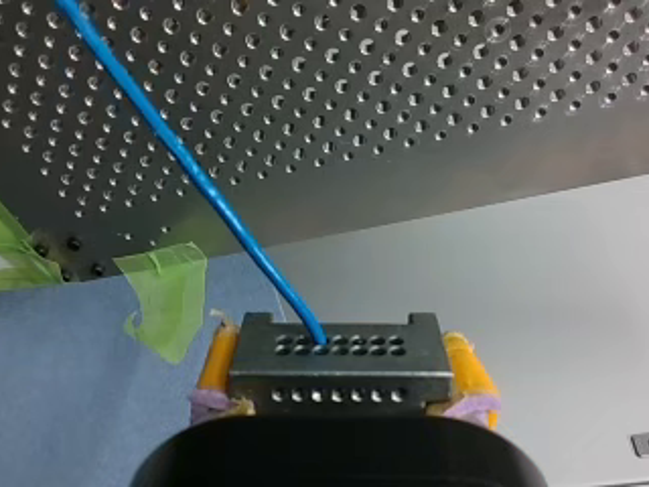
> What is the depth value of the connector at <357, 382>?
About 11.0 cm.
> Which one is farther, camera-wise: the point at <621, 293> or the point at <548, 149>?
The point at <621, 293> is the farther one.
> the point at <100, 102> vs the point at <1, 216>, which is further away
the point at <1, 216>
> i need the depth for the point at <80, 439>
68.4 cm, roughly.
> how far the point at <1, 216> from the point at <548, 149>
Close to 38.5 cm.
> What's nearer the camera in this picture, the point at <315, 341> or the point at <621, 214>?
The point at <315, 341> is the nearer one.
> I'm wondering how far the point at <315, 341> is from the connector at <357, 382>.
Estimated: 1.3 cm.
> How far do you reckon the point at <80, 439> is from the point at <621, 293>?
~67.4 cm
